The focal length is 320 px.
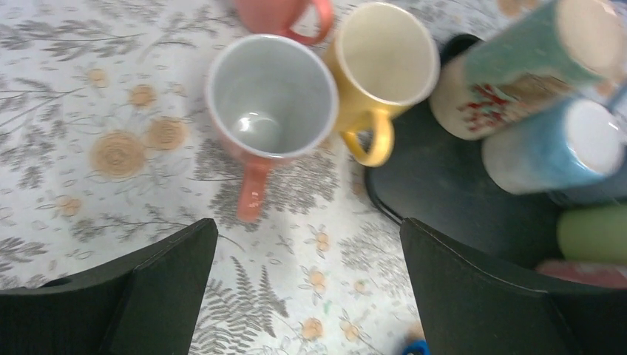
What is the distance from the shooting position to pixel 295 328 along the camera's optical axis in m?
0.276

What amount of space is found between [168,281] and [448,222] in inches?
11.91

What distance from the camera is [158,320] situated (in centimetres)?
9.2

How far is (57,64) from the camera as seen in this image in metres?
0.257

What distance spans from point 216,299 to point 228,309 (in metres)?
0.014

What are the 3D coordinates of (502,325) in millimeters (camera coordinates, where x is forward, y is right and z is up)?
(71, 42, -32)

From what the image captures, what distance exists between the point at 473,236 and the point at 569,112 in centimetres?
14.7

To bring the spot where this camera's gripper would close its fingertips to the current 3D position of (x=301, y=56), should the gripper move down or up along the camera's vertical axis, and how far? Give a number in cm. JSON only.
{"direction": "up", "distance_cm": 10.1}

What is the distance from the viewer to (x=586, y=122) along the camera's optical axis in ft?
0.952

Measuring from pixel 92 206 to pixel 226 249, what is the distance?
0.109 meters

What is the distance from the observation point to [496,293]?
0.238 ft

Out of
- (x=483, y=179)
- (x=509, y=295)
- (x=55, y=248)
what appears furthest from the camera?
(x=483, y=179)

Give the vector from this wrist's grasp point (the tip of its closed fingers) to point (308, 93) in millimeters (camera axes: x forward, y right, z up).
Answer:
(81, -2, 82)

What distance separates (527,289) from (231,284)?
242mm

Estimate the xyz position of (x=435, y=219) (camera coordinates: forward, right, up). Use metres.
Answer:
(0.332, 0.125, -0.040)

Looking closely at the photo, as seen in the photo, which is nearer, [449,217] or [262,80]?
[262,80]

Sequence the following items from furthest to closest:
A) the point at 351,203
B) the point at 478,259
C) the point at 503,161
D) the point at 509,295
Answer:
the point at 503,161, the point at 351,203, the point at 478,259, the point at 509,295

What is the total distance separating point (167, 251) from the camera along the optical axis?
99 mm

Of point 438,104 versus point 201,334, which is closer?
point 201,334

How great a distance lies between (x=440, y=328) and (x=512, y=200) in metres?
0.322

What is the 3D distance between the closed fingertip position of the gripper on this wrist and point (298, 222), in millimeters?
145

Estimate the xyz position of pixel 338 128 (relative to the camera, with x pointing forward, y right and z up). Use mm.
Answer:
(288, 21, 48)

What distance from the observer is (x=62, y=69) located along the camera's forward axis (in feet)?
0.844

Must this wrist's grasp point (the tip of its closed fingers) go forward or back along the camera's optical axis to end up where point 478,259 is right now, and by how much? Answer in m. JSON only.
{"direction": "back", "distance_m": 0.058}

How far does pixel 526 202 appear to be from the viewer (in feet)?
1.220

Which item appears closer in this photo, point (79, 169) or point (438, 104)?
point (79, 169)

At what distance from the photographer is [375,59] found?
0.275 m
